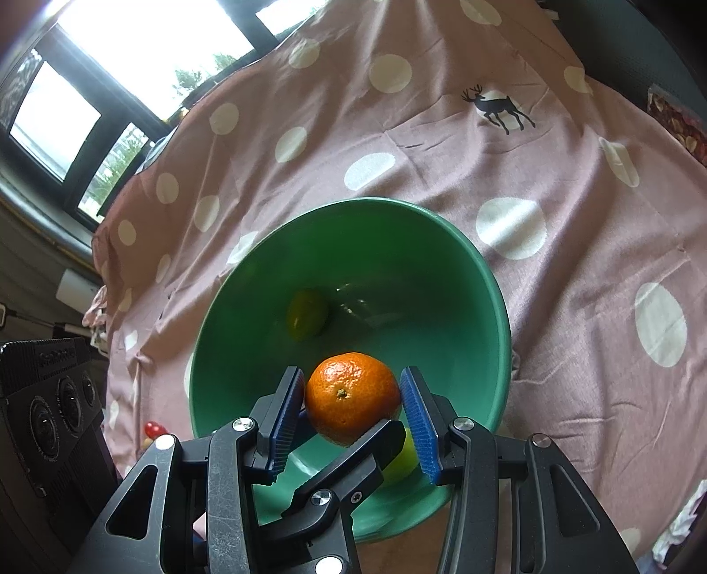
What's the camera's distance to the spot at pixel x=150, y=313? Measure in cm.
46.1 cm.
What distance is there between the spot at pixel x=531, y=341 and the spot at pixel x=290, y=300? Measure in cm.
19.0 cm.
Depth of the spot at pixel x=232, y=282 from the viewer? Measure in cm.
20.3 cm.
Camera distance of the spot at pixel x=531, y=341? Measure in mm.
152 mm.
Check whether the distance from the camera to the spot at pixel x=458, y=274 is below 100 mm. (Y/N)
N.
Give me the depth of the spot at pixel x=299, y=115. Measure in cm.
37.6 cm.
